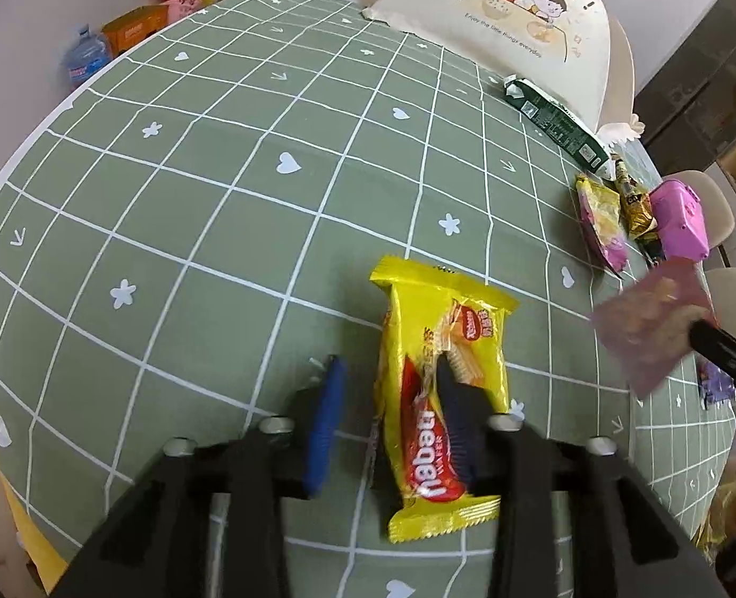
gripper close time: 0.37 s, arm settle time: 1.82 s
what is distance of the round table at 188,223 to the camera
Give it in inches.
5.4 inches
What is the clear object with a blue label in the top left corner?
A plastic water bottle
Camera distance of the spot at 126,306 in inches?
4.5 inches
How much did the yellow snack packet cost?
The photo doesn't show a price, so I can't tell.
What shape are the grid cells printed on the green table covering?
Roughly square
What's the camera's distance to the spot at 389,497 in inches?
4.6 inches
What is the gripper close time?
0.37 s
